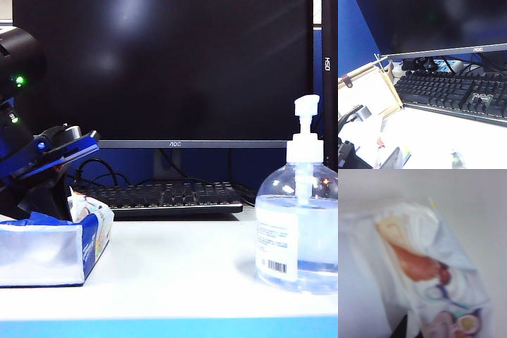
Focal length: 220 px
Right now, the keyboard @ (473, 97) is 17.3 in from the gripper tips.
